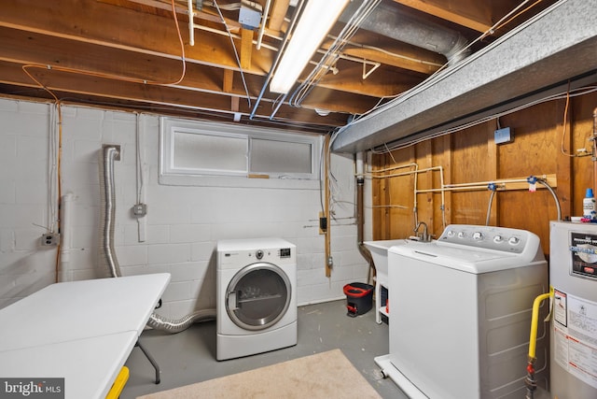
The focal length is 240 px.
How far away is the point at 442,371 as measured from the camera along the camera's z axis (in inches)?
57.3

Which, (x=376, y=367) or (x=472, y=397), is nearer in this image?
(x=472, y=397)

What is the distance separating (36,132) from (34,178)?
0.44 metres

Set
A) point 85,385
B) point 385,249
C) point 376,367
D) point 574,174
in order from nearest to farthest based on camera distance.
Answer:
1. point 85,385
2. point 574,174
3. point 376,367
4. point 385,249

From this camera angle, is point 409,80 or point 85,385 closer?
point 85,385

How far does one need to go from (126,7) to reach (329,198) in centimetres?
255

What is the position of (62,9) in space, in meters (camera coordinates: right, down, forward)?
(-1.34, -1.08, 1.35)

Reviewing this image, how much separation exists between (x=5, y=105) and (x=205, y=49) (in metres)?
2.09

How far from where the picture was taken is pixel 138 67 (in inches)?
72.9

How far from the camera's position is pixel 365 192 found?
3.36 m

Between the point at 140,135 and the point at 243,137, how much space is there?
1076 millimetres

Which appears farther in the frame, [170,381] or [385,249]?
[385,249]

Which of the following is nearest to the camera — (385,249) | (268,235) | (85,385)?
(85,385)

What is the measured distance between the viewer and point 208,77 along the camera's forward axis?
2.04m

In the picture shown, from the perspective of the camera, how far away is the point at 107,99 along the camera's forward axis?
7.76ft

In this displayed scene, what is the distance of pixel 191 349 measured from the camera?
215cm

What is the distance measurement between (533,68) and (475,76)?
0.26 m

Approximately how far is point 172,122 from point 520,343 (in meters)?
3.41

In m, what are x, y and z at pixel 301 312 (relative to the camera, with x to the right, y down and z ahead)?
(0.04, 1.36, 2.85)

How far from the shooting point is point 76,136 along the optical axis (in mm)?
2312

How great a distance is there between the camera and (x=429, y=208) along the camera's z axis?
99.9 inches

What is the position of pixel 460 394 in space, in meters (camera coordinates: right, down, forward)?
(0.92, 1.11, 1.35)

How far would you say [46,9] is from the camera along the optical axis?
1.33 metres
